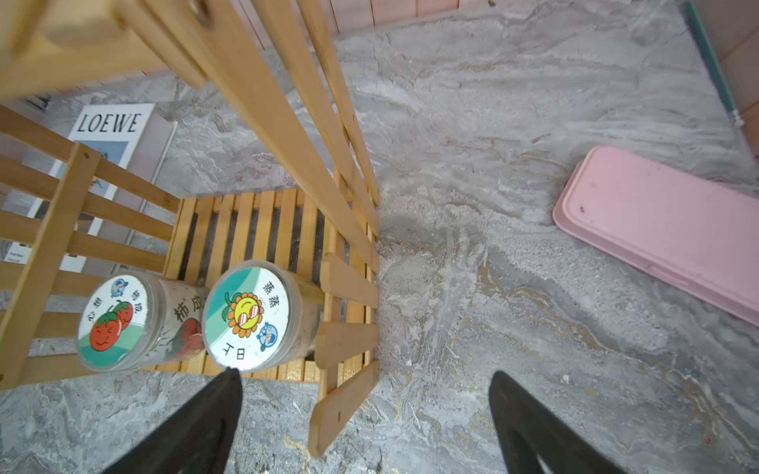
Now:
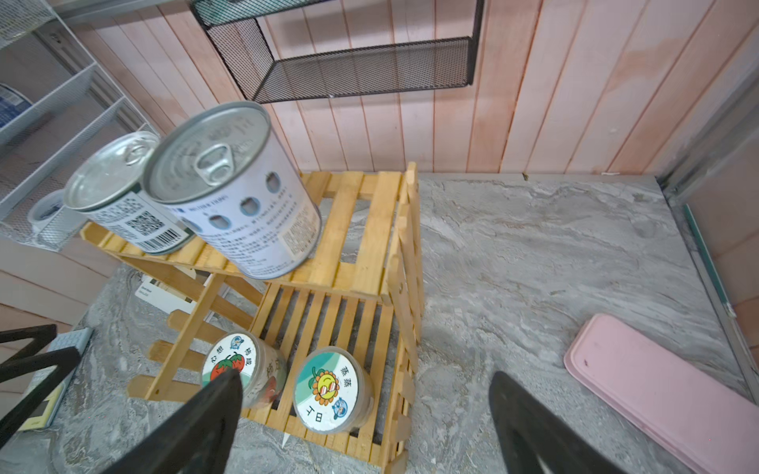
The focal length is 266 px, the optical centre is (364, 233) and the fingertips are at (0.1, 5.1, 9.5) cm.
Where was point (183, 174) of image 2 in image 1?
out of view
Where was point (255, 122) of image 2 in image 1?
out of view
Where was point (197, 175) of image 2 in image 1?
out of view
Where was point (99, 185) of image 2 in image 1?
out of view
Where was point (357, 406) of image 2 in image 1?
[292, 328]
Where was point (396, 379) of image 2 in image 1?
[323, 276]
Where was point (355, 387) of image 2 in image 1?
[285, 304]
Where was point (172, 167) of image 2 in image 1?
out of view
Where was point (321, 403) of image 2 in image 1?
[242, 336]
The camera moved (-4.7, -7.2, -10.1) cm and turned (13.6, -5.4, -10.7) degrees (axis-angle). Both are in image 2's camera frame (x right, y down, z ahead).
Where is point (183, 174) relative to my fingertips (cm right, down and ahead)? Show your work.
Match in image 1: out of view, so can't triangulate
Depth by eye ~ 14.4 cm
Right of the camera ~ -9.8 cm
Down from the camera ~ -3.0 cm
From the fingertips = (right, down, depth) - fingertips = (-9.8, -3.0, 14.4) - (0.1, 5.1, 9.5) = (-9.9, -8.1, 4.9) cm
Between the fingers? no
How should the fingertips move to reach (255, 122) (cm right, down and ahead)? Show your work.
Match in image 1: out of view, so can't triangulate
Depth by eye ~ 15.4 cm
Right of the camera ~ -6.3 cm
Down from the camera ~ -6.0 cm
From the fingertips = (right, down, depth) - fingertips = (-6.3, -6.0, 15.4) - (0.1, 5.1, 9.5) = (-6.4, -11.1, 5.9) cm
Between the fingers? no
